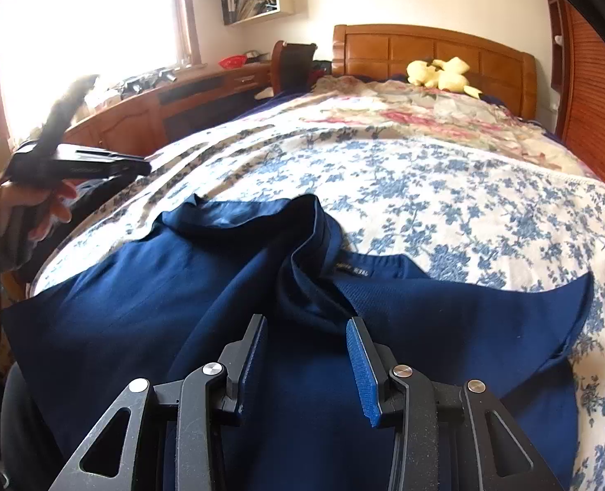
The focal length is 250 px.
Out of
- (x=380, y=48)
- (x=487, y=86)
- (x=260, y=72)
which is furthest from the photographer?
(x=260, y=72)

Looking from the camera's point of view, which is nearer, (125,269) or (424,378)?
(424,378)

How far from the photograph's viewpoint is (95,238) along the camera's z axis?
1.071 ft

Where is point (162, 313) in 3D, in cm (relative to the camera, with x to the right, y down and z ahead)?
(-11.5, 5.4, 17.8)

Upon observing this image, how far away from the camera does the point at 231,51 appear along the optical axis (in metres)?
1.62

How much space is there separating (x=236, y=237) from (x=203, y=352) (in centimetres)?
12.7

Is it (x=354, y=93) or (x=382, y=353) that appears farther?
(x=354, y=93)

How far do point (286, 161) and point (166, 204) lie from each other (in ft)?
0.79

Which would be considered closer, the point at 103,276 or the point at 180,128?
the point at 103,276

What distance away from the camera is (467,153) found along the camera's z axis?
46.8cm

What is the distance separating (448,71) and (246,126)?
4.165 feet

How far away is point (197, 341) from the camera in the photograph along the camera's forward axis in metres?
0.13

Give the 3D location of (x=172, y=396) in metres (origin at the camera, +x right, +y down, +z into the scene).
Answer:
(-0.044, 0.049, 0.065)

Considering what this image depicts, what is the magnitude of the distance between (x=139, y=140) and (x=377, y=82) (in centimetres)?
133.6

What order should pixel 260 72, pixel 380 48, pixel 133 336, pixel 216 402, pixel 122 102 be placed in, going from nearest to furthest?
pixel 216 402 → pixel 133 336 → pixel 122 102 → pixel 380 48 → pixel 260 72

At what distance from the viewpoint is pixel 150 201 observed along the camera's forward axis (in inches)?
15.63

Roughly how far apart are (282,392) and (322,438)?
3.6cm

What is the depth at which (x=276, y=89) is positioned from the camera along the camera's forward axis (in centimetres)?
115.0

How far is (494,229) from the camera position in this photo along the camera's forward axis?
0.27 meters

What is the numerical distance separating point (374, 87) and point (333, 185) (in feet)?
3.89

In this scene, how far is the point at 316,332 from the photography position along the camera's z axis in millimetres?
156

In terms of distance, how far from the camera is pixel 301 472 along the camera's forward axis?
0.09 metres

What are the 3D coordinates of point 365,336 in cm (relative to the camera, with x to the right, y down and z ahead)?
(2.5, 3.6, 9.4)
